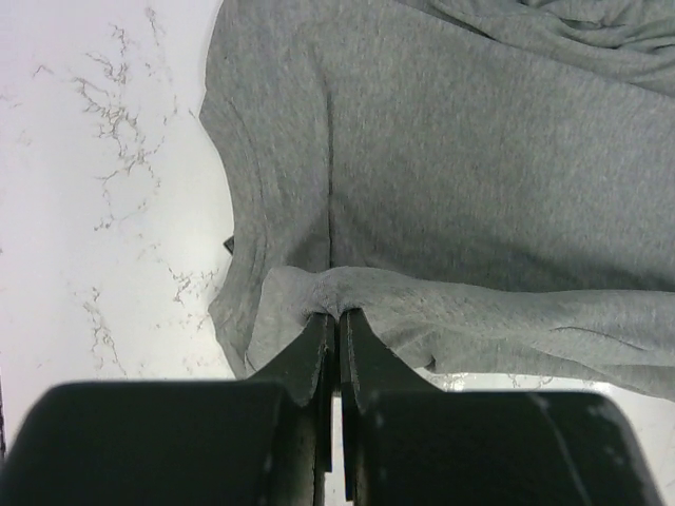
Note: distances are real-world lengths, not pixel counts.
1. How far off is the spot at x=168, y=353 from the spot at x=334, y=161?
21.4 cm
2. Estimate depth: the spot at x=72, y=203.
32.6 cm
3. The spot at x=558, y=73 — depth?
29.0 cm
